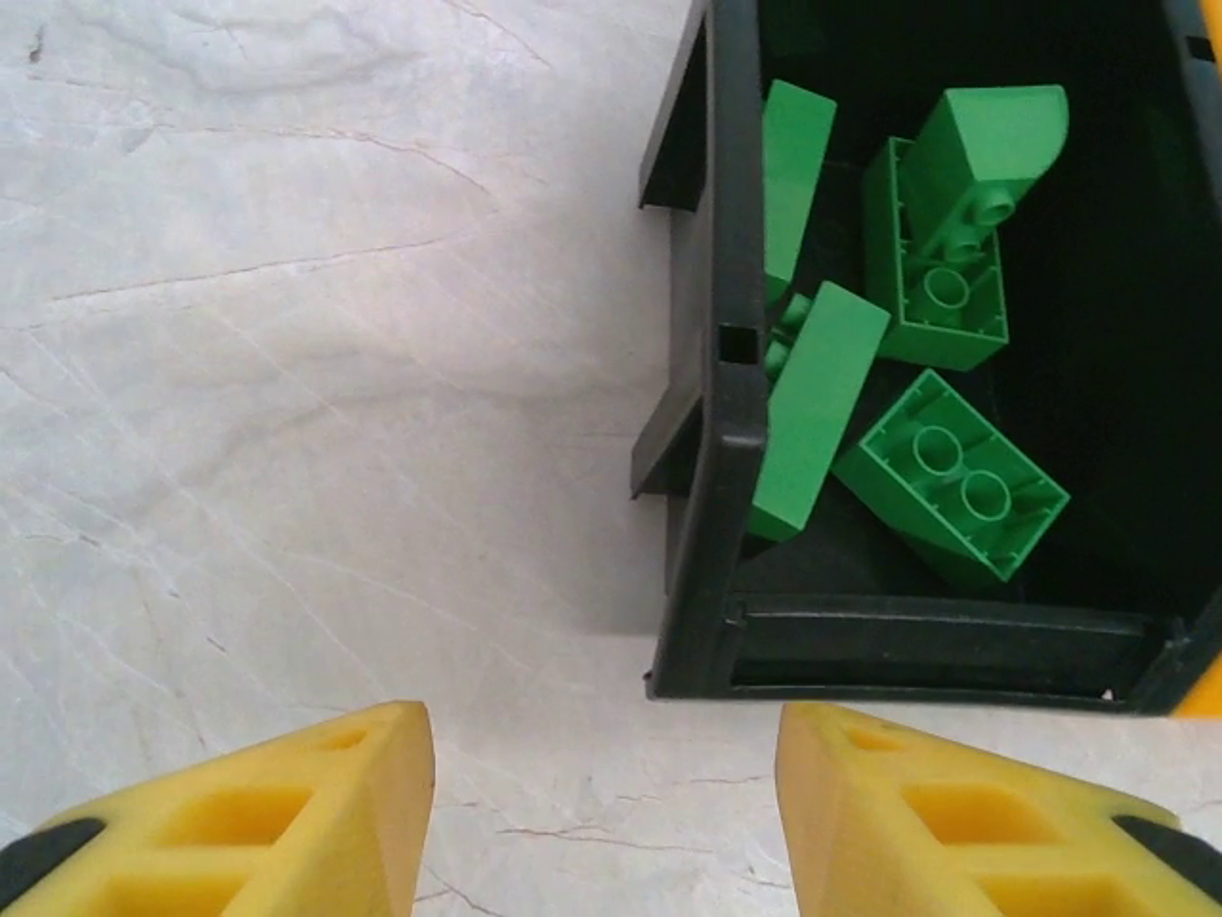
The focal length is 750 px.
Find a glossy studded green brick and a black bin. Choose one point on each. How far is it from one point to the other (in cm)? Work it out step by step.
Glossy studded green brick: pixel (936, 472), depth ≈ 18.3 cm
Black bin: pixel (1104, 383), depth ≈ 17.9 cm
Difference in the image plane ≈ 4.5 cm
Depth difference = 18.3 − 17.9 = 0.4 cm
Total distance = √(difference in the image plane² + depth difference²) = √(4.5² + 0.4²) = 4.5 cm
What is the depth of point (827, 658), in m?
0.152
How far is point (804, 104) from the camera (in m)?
0.204
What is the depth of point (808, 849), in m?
0.081
